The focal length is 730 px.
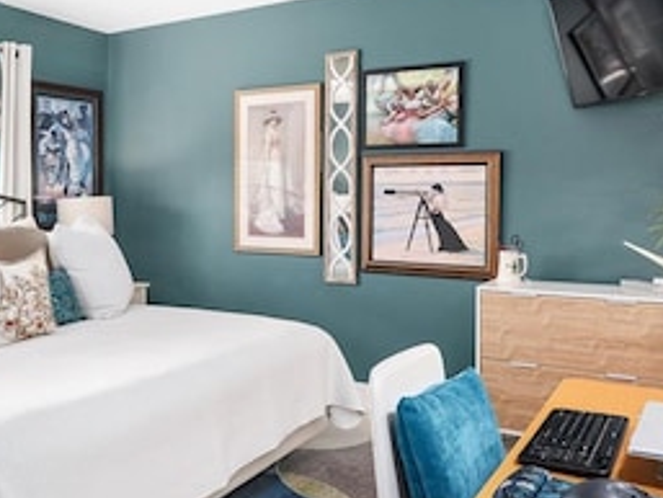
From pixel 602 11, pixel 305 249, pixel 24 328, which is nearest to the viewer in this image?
pixel 24 328

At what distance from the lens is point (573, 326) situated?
360 centimetres

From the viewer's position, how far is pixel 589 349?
3583 mm

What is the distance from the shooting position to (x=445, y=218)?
4.23 m

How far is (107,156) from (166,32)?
102 centimetres

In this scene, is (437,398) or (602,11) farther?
(602,11)

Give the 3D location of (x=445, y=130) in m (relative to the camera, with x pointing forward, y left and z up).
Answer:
(4.20, -0.60, 0.67)

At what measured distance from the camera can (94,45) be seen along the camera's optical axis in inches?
198

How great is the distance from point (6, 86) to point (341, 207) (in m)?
2.18

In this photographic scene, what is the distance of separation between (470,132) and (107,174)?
2.64m

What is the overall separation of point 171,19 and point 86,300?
2.26 m

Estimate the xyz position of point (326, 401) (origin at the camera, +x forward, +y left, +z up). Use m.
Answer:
(3.48, 0.05, -0.69)

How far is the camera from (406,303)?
4386 millimetres

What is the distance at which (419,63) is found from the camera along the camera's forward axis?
4.24m

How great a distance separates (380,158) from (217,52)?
138cm

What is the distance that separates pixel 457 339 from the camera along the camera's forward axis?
4.27 metres

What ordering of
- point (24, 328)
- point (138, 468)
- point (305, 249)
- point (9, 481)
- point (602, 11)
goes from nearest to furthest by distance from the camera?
point (9, 481), point (138, 468), point (24, 328), point (602, 11), point (305, 249)

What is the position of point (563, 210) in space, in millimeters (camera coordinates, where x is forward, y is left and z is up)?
(3998, -1154, 217)

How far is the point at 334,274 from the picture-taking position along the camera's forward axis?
15.0ft

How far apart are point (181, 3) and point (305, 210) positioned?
1.53m

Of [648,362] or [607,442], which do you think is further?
[648,362]

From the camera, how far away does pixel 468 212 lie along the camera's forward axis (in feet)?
13.7
